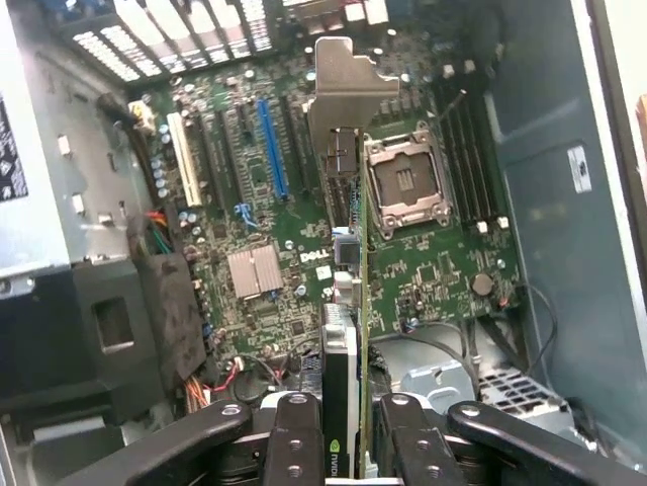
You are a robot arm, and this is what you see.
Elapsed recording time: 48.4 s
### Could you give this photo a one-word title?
Hardware

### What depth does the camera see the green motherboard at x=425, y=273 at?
382 mm

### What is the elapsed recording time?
The elapsed recording time is 48.4 s.

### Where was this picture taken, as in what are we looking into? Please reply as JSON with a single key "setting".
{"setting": "inside an open desktop computer case"}

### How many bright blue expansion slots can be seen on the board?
There is one bright blue expansion slot.

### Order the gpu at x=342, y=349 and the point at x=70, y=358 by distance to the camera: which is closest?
The gpu at x=342, y=349

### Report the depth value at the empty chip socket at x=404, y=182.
376 mm

